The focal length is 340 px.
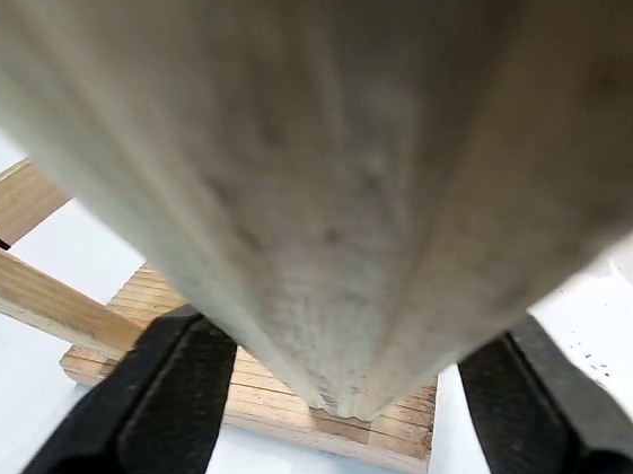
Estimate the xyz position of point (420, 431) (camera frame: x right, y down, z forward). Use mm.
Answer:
(44, 82, 137)

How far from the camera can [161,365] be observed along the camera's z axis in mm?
62

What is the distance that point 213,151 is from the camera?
0.037 metres

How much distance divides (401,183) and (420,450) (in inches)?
5.50

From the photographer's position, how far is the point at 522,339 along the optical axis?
0.062m

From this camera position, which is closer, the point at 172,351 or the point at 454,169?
the point at 454,169

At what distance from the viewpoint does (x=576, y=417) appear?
4.8cm

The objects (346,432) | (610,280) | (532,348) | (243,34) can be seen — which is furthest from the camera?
(610,280)

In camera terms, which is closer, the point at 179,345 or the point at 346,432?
the point at 179,345

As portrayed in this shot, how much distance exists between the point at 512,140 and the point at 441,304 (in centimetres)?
2.5

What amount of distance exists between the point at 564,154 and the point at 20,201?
0.587 ft

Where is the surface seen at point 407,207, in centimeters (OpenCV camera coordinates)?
(1.0, -0.3, 3.8)

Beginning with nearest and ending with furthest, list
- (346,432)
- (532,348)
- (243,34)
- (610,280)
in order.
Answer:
(243,34) → (532,348) → (346,432) → (610,280)

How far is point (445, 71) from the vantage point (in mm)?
32

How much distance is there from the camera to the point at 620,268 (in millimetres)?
237

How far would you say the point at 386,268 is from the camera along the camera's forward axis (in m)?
0.045

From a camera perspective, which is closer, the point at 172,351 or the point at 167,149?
the point at 167,149

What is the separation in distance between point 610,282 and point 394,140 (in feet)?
0.929

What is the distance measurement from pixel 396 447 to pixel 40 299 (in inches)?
6.15

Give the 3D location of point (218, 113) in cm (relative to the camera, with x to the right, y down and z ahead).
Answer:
(-1.0, -1.2, 3.5)

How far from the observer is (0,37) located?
0.034 meters

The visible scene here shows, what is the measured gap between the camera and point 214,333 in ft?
0.253
